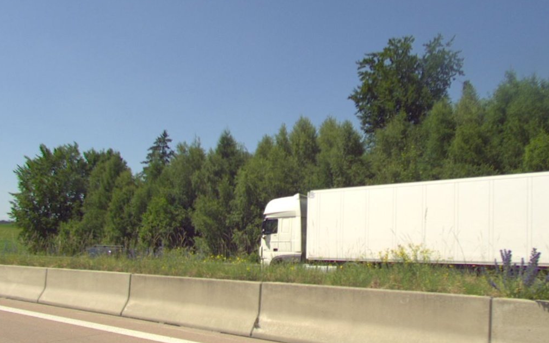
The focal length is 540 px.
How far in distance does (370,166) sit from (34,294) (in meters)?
34.5

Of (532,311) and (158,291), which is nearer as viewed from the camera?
(532,311)

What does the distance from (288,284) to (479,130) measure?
34.2 metres

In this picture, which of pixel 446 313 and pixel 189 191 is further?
pixel 189 191

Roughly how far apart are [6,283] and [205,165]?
41886 mm

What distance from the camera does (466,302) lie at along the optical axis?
606 cm

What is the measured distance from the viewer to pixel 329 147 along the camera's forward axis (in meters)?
52.7

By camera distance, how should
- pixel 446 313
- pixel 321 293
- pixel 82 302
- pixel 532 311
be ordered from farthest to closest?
pixel 82 302 → pixel 321 293 → pixel 446 313 → pixel 532 311

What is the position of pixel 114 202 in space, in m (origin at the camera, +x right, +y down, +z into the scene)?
(-19.72, 3.74, 66.85)

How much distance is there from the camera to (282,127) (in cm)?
5671

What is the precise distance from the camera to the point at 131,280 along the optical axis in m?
10.4

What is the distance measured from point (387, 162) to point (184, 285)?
3695cm

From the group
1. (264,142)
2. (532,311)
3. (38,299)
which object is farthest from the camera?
(264,142)

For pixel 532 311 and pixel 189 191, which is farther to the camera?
pixel 189 191

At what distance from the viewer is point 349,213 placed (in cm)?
2159

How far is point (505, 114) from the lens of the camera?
44.0 meters

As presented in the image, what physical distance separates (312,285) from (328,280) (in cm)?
25

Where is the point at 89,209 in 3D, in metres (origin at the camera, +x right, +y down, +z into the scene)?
(-26.36, 5.23, 77.06)

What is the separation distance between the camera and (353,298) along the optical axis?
6.99 m

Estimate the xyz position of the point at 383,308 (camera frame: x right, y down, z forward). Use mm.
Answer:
(1377, 1680, 6727)

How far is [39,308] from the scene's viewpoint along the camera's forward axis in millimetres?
11989

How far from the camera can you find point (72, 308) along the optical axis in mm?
11350

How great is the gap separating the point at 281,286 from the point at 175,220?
53.1m
